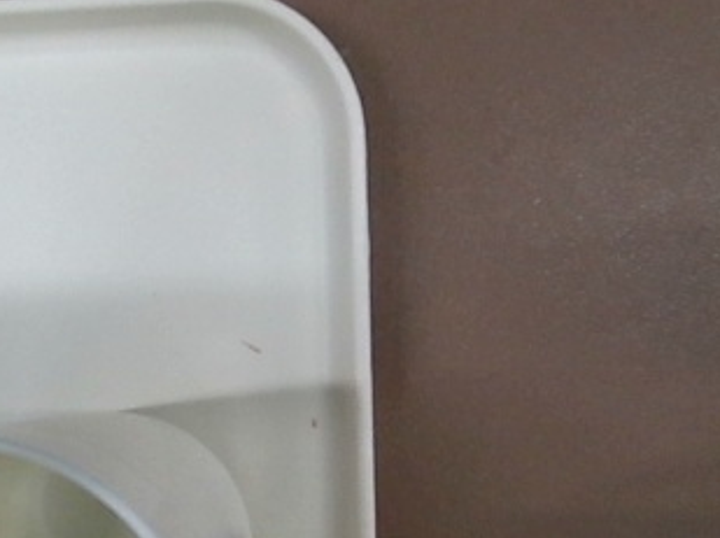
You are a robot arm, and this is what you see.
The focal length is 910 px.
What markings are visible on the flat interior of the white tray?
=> A few small dark specks
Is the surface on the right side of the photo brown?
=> Yes, the surface on the right side is brown.
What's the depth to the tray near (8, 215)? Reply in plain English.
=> Roughly 19.9 centimetres from the viewpoint.
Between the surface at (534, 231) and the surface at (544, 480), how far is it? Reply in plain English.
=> 5.5 centimetres
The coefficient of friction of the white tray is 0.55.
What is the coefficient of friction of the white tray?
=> The coefficient of friction of the white tray is 0.55.
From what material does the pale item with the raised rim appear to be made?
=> Smooth, hard plastic
